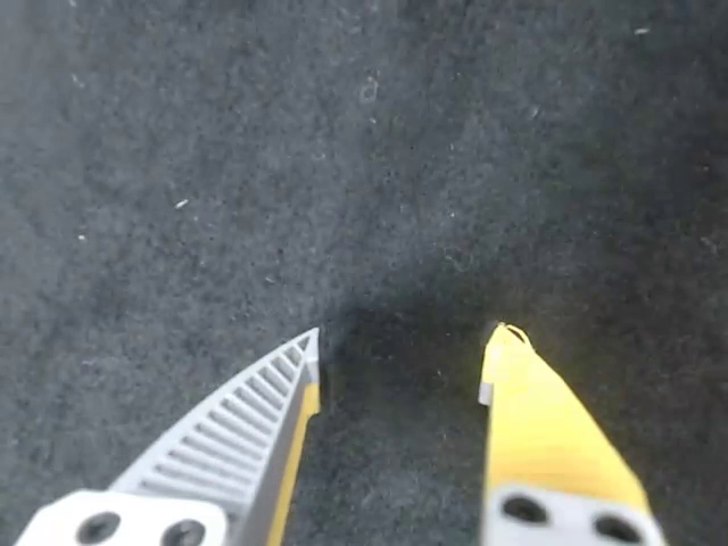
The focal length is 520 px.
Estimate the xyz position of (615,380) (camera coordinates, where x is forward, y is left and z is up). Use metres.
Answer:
(0.129, -0.065, -0.028)

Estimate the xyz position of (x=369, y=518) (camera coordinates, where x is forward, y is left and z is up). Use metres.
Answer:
(0.139, -0.005, -0.067)

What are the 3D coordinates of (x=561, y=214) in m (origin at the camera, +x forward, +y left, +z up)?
(0.124, -0.050, 0.012)

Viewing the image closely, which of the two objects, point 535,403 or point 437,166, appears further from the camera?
point 437,166

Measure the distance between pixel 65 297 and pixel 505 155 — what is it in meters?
0.116

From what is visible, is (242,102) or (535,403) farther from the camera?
(242,102)

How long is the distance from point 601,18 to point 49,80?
0.131 metres

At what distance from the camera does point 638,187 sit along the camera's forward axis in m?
0.122

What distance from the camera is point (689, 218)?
0.122 metres

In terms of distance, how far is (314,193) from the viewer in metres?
0.126

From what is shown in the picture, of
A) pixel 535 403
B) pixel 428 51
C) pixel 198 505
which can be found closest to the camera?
pixel 198 505

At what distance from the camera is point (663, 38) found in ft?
0.383

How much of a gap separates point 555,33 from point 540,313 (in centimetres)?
6.5

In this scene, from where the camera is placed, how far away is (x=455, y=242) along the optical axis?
4.96 inches

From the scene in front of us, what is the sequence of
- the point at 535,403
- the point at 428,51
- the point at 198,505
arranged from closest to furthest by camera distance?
the point at 198,505 < the point at 535,403 < the point at 428,51

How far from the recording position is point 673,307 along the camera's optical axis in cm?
12.6

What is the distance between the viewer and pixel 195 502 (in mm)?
74

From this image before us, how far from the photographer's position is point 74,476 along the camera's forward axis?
0.468ft

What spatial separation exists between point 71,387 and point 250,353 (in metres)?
0.050

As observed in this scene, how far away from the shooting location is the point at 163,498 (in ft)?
0.243

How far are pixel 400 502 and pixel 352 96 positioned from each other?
10.4 cm

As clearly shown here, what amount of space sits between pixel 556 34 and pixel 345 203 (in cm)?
6.1

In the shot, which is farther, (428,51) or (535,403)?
(428,51)
